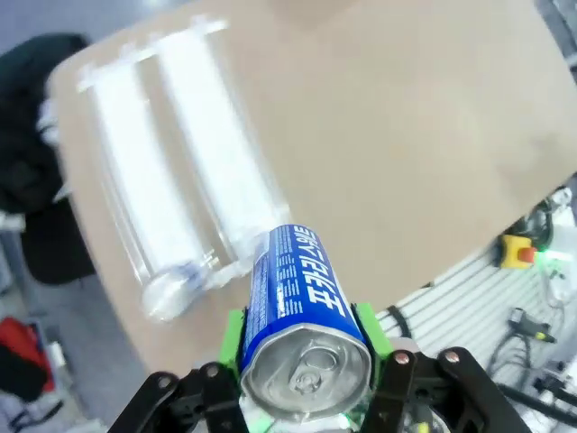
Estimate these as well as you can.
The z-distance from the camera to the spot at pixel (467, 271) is sixty-eight centimetres.
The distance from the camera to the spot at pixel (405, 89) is fifty centimetres.
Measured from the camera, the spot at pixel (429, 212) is fifty-one centimetres away.
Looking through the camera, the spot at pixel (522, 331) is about sixty-nine centimetres away.
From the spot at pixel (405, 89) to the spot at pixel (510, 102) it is twenty-eight centimetres.
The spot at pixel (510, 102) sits fifty-five centimetres from the camera.
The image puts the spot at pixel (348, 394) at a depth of twelve centimetres.
